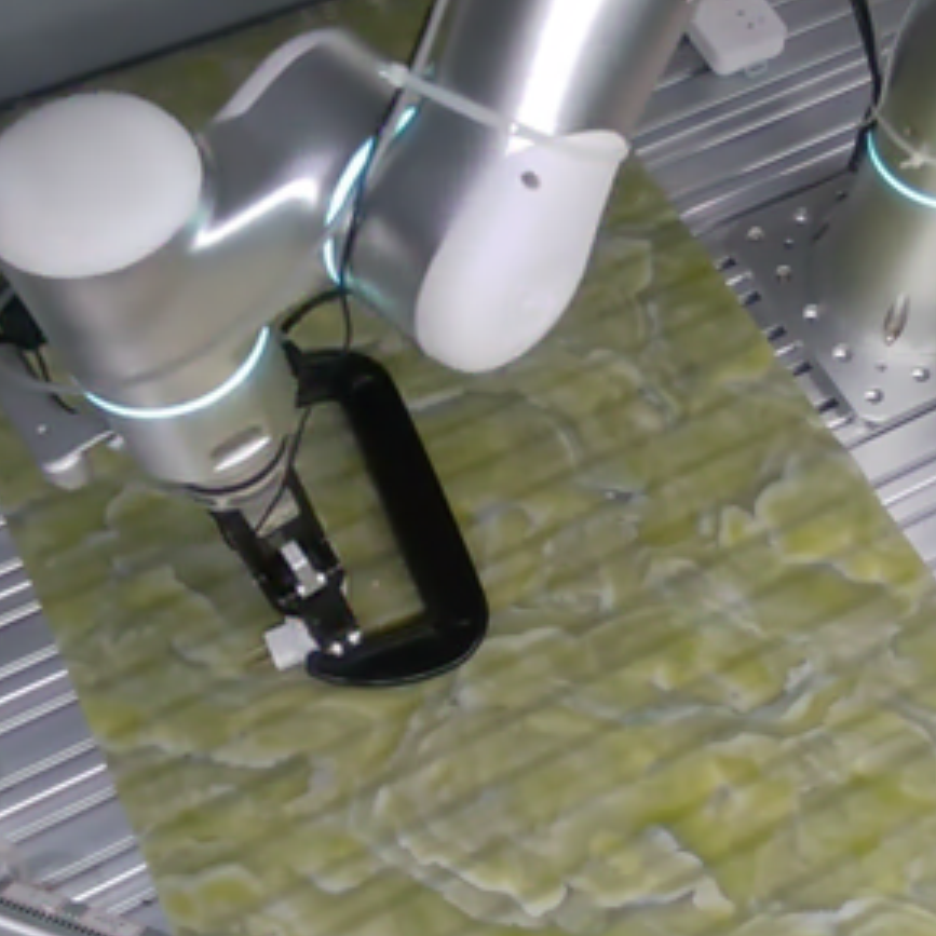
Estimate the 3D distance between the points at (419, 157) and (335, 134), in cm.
4.2
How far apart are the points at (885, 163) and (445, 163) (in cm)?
54.3
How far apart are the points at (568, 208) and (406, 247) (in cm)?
7.2
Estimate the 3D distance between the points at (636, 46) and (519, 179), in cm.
7.2
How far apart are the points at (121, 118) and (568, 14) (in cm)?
18.3
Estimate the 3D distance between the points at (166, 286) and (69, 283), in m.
0.040
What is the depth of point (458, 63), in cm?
62.6
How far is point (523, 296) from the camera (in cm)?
65.6
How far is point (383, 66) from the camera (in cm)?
68.1
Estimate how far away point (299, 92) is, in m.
0.659
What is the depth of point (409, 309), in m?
0.653
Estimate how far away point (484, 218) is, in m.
0.628
